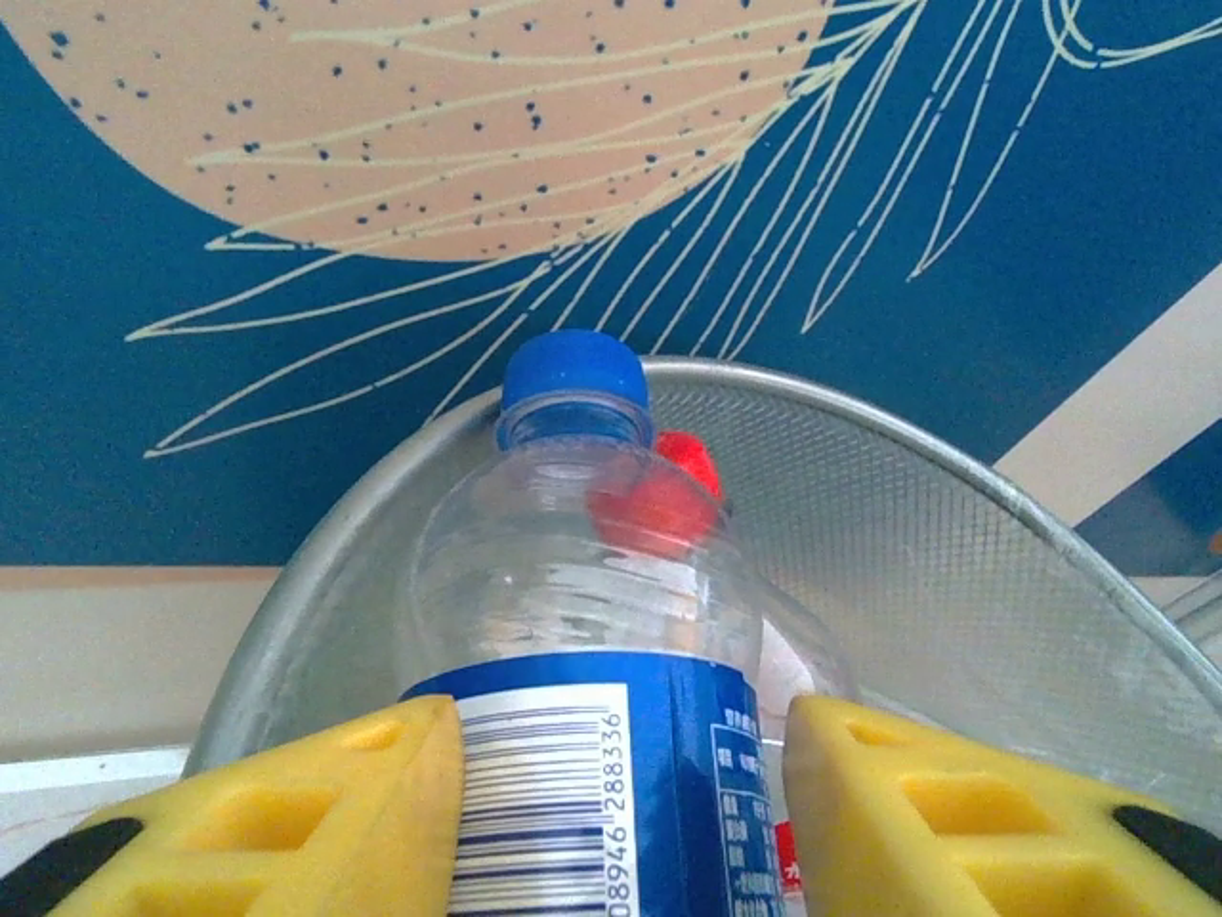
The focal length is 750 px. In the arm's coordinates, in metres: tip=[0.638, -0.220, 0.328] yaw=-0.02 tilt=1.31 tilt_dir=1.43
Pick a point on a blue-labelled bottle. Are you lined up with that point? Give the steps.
Blue-labelled bottle: at (587, 606)
Spot straight below the gripper: (616, 745)
Gap right in the picture ~ -0.005 m
Gap up in the picture ~ 0.018 m
Picture right, in the arm's axes = (cos(yaw), sin(yaw)) = (cos(-0.02), sin(-0.02)) = (1.000, -0.020)
Picture up, in the arm's axes = (-sin(yaw), cos(yaw)) = (0.020, 1.000)
Move = gap right * picture right + gap up * picture up = -0.005 * (1.000, -0.020) + 0.018 * (0.020, 1.000) = (-0.005, 0.018) m
Target = tip + move = (0.638, -0.220) + (-0.005, 0.018) = (0.633, -0.202) m
Distance to move = sqrt((-0.005)**2 + 0.018**2) = 0.019 m
Lined up (within 0.02 m)? 0.019 < 0.02, so yes
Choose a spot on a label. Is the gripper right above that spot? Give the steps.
Label: at (617, 791)
Spot straight below the gripper: (616, 745)
Gap right in the picture ~ 0.001 m
Gap up in the picture ~ -0.005 m
Picture right, in the arm's axes = (cos(yaw), sin(yaw)) = (cos(-0.02), sin(-0.02)) = (1.000, -0.020)
Picture up, in the arm's axes = (-sin(yaw), cos(yaw)) = (0.020, 1.000)
Move = gap right * picture right + gap up * picture up = 0.001 * (1.000, -0.020) + (-0.005) * (0.020, 1.000) = (0.001, -0.005) m
Target = tip + move = (0.638, -0.220) + (0.001, -0.005) = (0.639, -0.225) m
Distance to move = sqrt(0.001**2 + (-0.005)**2) = 0.005 m
Lined up (within 0.02 m)? 0.005 < 0.02, so yes
